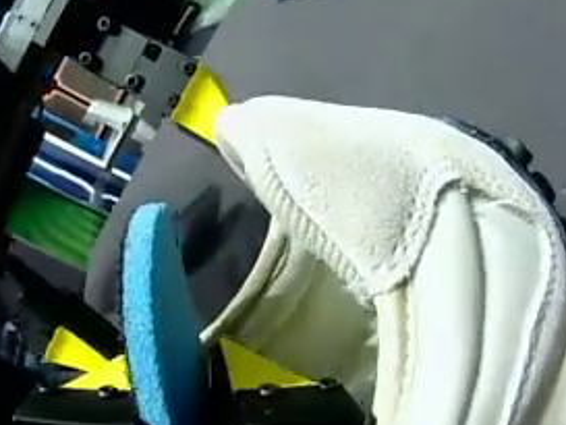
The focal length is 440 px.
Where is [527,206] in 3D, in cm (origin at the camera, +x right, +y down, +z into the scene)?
(4.8, 0.0, 7.6)

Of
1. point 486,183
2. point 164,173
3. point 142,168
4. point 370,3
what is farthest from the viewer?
point 142,168

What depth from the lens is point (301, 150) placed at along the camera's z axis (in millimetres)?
80

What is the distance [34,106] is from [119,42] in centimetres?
4.7

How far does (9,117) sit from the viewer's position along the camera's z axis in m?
0.141

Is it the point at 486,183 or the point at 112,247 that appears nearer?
the point at 486,183

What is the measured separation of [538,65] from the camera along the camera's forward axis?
0.168m

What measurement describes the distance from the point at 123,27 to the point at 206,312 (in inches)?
9.60

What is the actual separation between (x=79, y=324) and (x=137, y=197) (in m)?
0.612

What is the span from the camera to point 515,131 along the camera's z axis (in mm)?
170

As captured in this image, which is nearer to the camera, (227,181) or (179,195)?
(227,181)

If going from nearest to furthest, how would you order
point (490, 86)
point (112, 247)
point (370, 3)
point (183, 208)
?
point (490, 86), point (370, 3), point (183, 208), point (112, 247)

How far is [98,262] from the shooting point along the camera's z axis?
778 millimetres

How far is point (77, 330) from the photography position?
5.93 inches

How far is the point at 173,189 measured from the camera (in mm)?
574

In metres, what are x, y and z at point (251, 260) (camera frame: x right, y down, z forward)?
(-0.022, 0.034, 0.312)

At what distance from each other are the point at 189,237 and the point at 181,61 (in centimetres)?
32.3

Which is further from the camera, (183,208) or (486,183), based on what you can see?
(183,208)

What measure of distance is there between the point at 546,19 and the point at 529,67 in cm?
2.8

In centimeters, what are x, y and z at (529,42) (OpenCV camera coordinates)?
(12.2, -7.6, 17.5)

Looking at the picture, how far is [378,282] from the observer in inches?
2.99

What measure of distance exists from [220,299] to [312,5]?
0.324 m

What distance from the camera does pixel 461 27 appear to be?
223mm
